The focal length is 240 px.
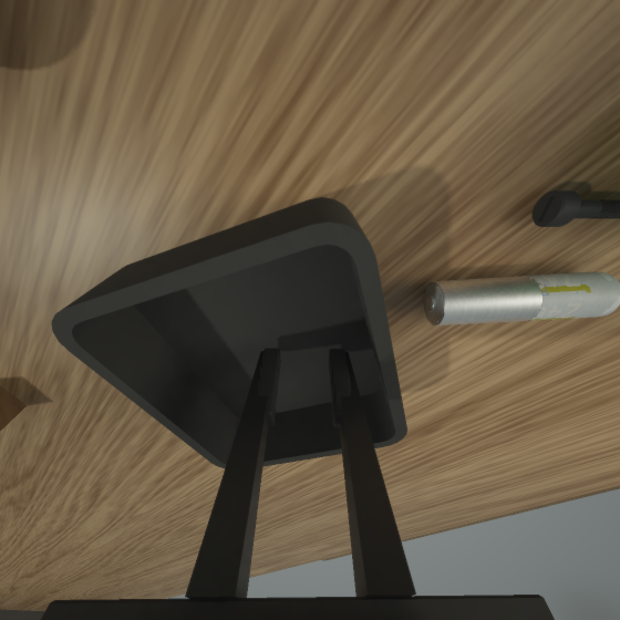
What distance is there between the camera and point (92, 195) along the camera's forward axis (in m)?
0.08

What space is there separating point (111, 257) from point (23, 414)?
154 millimetres

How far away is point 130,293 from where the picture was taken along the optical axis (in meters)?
0.07

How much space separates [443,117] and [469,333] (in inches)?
3.72

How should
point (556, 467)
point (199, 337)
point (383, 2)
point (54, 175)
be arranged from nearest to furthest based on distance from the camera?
1. point (383, 2)
2. point (54, 175)
3. point (199, 337)
4. point (556, 467)

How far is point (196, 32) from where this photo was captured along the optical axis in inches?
2.42

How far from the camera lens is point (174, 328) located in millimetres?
114

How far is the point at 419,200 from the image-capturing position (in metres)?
0.09

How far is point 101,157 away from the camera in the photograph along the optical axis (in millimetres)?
77

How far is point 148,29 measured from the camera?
0.201ft

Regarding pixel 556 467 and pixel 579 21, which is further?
pixel 556 467

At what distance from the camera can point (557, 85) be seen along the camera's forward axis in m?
0.07

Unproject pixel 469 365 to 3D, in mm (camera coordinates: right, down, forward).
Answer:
(90, 31, 135)

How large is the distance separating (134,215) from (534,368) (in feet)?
0.68

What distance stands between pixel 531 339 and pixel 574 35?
0.378ft

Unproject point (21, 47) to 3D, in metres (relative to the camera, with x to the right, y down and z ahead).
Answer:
(-0.075, -0.068, 0.063)

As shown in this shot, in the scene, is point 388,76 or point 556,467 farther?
point 556,467
